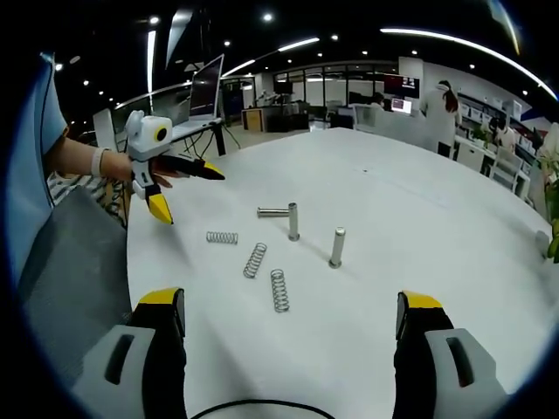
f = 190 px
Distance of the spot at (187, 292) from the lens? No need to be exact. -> 0.20 m
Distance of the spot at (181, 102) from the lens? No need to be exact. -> 4.30 m
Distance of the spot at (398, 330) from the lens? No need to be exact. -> 0.07 m
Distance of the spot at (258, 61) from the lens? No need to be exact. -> 4.48 m
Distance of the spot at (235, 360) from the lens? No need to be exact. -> 0.13 m
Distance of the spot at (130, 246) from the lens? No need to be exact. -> 0.27 m
